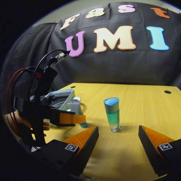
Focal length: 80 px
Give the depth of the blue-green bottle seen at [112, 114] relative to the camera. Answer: Looks like 21.6 centimetres.
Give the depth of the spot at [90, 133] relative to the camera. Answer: Looks like 12.5 centimetres.
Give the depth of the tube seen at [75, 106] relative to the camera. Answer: Looks like 27.2 centimetres.
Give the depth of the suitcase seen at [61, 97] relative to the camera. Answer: Looks like 58.9 centimetres.
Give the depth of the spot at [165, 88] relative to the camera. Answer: Looks like 43.3 centimetres.
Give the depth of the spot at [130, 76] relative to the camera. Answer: Looks like 61.6 centimetres.
